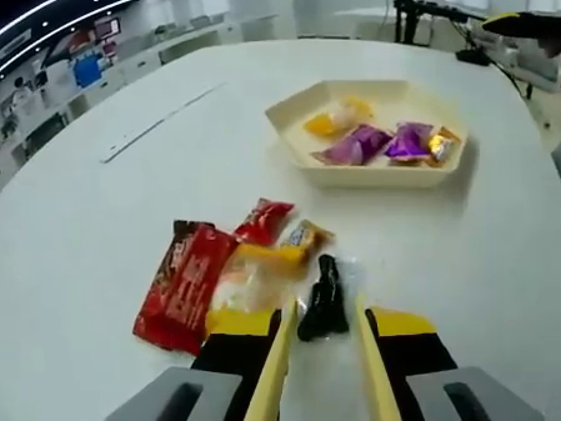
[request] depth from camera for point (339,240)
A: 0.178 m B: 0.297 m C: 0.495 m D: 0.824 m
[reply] A
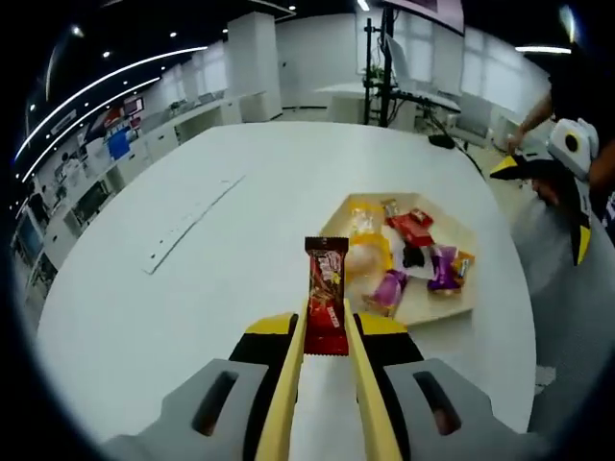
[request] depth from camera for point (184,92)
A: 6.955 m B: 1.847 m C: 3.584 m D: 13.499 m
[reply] C
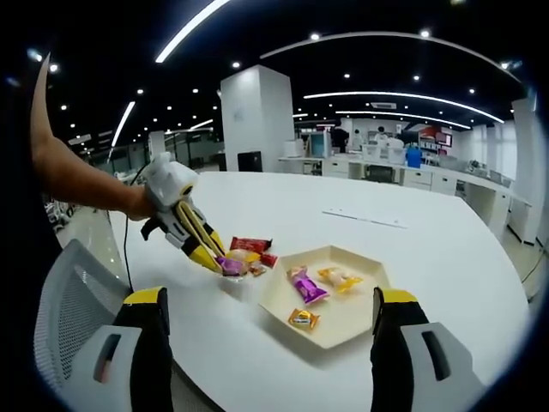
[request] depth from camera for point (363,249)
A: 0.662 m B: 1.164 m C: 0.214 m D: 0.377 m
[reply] D
